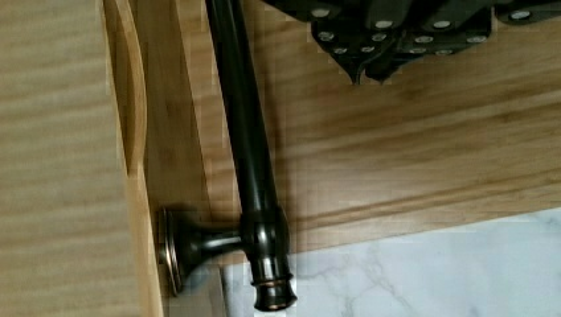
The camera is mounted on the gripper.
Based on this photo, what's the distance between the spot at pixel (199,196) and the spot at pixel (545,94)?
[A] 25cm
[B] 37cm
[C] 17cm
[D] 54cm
A

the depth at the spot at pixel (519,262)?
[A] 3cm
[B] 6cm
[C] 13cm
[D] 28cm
D

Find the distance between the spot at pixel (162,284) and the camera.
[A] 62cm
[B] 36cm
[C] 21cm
C

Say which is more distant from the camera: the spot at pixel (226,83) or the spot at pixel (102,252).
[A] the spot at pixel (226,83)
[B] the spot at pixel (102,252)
B

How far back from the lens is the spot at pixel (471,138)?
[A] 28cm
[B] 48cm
A

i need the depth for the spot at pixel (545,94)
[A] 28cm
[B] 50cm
A

